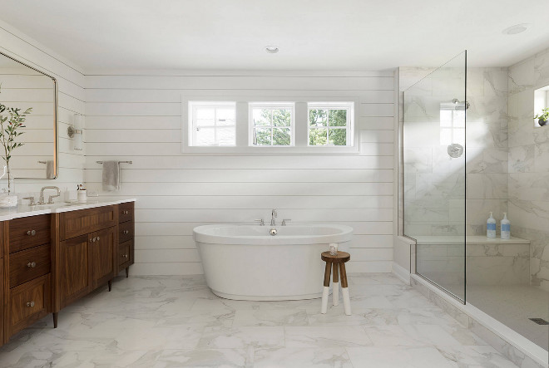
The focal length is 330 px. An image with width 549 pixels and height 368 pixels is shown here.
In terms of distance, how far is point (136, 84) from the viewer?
3.70 metres

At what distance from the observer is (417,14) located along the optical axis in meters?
2.52

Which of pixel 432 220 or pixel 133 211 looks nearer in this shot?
pixel 432 220

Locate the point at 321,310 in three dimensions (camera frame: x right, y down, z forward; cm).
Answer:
(38, 103, 267)

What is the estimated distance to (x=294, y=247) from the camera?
111 inches

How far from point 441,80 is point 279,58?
1555 millimetres

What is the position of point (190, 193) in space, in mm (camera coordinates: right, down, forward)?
(-957, 104, 3713)

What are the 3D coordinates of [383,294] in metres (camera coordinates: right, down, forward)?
(1.04, 1.05, 3.11)

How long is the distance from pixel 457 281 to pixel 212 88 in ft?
10.1

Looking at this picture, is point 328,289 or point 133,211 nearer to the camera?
point 328,289

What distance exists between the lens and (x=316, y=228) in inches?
140

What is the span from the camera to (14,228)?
6.53 ft

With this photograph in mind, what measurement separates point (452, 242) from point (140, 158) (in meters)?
3.25

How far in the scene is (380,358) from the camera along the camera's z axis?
2.00 m

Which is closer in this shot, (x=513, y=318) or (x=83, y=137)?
(x=513, y=318)

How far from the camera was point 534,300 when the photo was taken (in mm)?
2850

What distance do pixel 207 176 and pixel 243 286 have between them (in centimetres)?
138

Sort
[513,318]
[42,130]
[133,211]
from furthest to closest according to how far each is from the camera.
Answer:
[133,211] > [42,130] > [513,318]

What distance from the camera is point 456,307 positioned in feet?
8.34

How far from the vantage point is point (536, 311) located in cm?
256

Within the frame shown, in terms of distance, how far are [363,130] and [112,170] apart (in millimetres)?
2842

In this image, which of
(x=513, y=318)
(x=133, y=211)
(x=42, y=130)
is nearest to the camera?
(x=513, y=318)

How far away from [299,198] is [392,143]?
1248 mm
